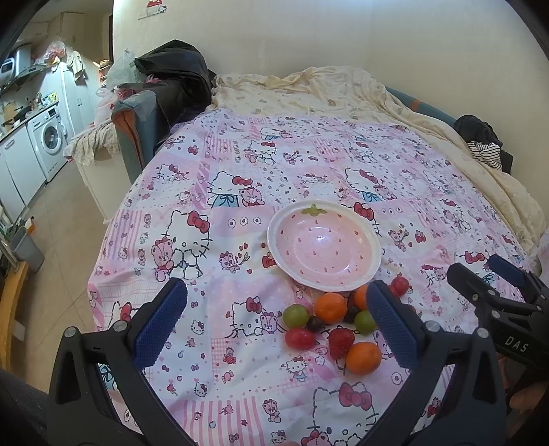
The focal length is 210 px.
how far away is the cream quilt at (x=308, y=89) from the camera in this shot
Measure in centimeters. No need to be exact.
122
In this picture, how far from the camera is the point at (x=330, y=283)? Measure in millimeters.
303
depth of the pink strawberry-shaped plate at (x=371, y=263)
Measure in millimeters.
317
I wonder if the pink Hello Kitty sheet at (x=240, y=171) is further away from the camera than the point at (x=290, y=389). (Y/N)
Y
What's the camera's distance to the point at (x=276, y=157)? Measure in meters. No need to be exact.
0.55
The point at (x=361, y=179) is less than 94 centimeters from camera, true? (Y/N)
Y
